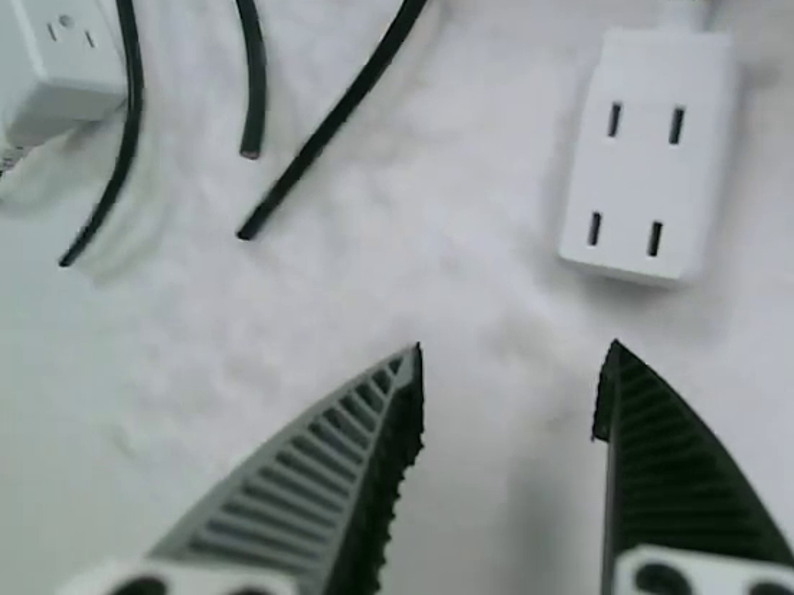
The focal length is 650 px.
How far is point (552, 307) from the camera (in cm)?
15.2
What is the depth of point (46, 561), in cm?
25.5
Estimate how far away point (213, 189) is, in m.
0.201
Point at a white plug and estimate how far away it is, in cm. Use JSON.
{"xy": [660, 105], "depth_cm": 12.4}
